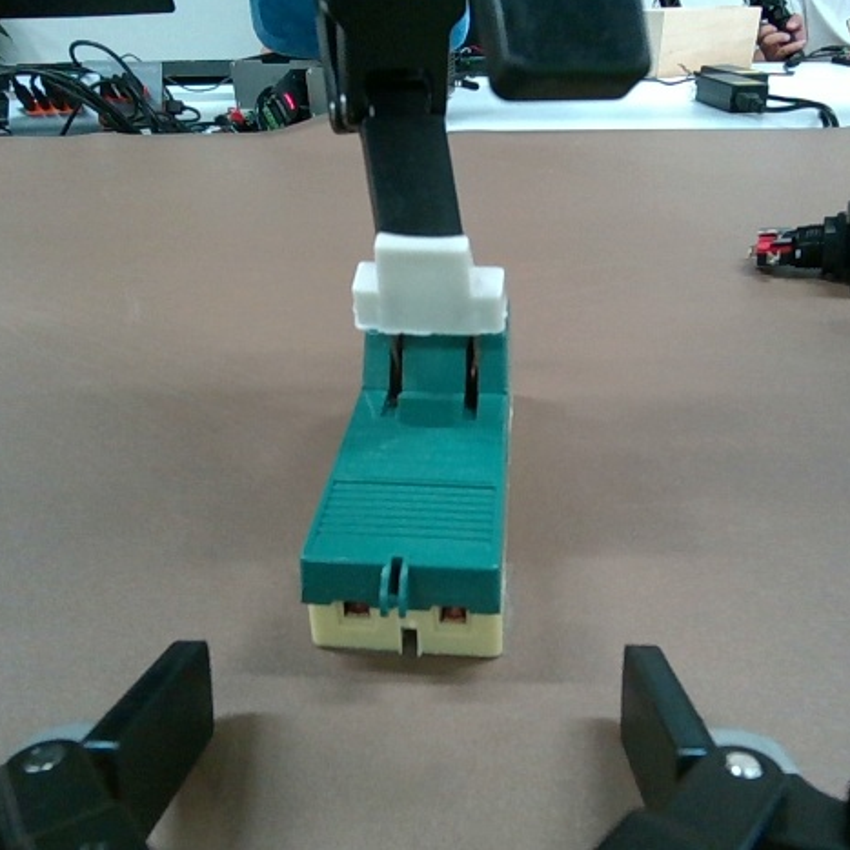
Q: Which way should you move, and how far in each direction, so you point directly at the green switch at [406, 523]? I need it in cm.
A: Left: 0.1 centimetres, up: 4.0 centimetres
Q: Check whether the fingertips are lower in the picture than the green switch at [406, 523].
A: Yes
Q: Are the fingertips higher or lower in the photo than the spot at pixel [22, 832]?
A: Higher
